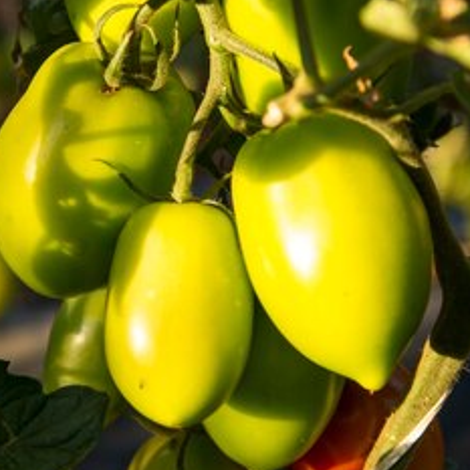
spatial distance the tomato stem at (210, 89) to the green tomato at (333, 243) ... 7.1 cm
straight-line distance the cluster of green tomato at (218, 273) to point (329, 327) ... 4.0 cm
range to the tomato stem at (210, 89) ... 70.7 cm
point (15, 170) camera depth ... 71.4 cm
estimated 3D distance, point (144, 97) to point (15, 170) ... 4.1 cm
